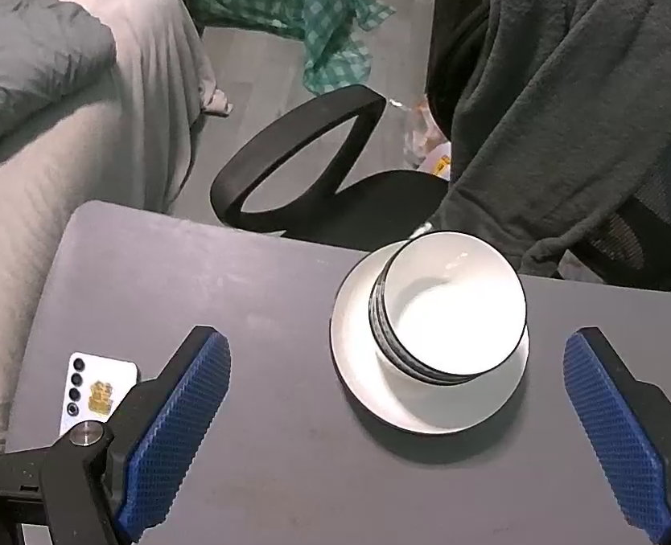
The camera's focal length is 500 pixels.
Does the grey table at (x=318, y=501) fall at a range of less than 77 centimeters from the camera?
yes
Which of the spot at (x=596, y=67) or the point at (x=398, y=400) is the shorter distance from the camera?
the point at (x=398, y=400)
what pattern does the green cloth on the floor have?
it has a checkered pattern.
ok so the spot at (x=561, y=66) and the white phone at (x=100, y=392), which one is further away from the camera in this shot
the spot at (x=561, y=66)
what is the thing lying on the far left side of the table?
it's a white phone, lying with its camera side up.
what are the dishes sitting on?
they're sitting on a grey table.
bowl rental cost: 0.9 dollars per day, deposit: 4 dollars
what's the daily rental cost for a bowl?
0.9 dollars per day
